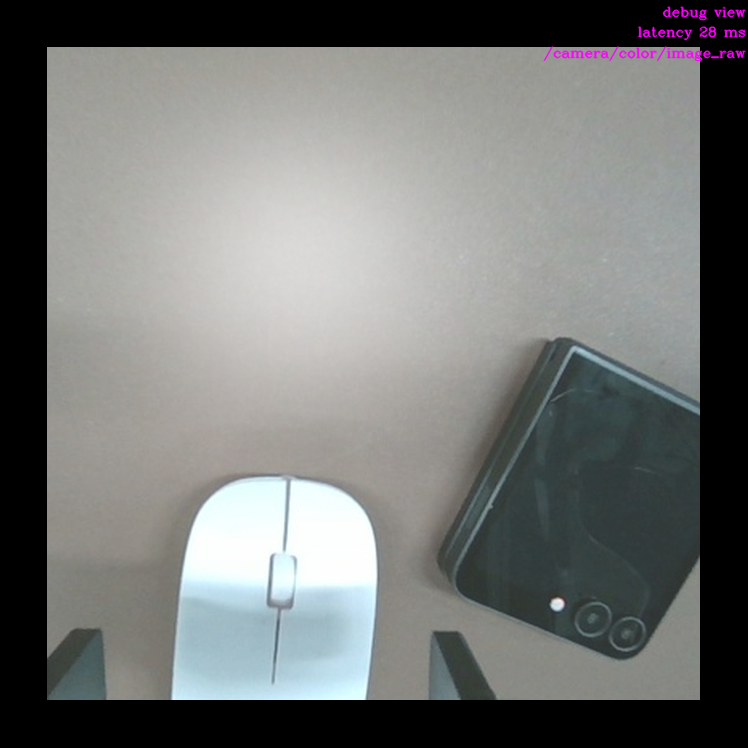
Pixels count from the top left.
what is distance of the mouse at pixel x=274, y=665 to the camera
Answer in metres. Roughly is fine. About 0.18 m.
